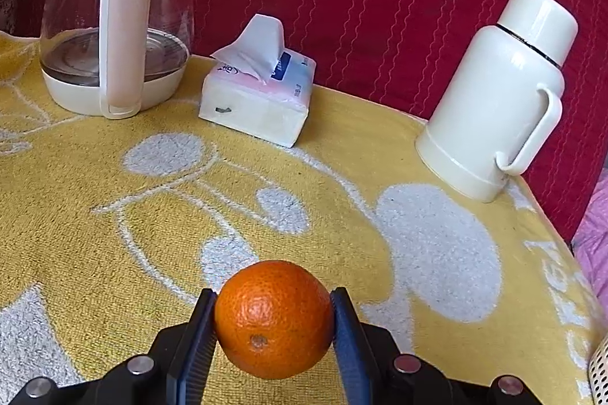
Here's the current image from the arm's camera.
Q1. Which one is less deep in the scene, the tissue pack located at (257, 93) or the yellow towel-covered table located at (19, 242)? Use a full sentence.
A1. In this photo, of the tissue pack located at (257, 93) and the yellow towel-covered table located at (19, 242), the one closer to the camera is the yellow towel-covered table.

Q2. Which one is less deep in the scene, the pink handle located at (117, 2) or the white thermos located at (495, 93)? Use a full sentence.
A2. In this photo, of the pink handle located at (117, 2) and the white thermos located at (495, 93), the one closer to the camera is the pink handle.

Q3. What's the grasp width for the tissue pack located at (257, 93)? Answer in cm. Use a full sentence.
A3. Edge to edge, the tissue pack located at (257, 93) spans 9.2cm.

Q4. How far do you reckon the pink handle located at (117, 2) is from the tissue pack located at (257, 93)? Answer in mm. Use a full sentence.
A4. Between the pink handle located at (117, 2) and the tissue pack located at (257, 93), the distance is 142mm.

